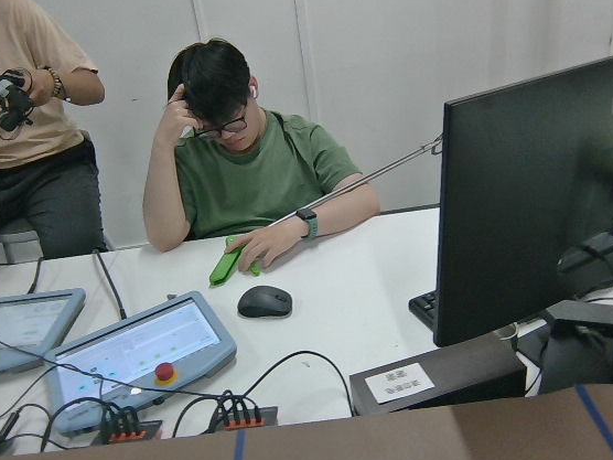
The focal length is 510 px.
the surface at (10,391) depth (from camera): 874 mm.
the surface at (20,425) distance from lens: 789 mm.
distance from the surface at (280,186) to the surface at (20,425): 779 mm.
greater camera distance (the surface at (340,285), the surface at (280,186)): The surface at (280,186).
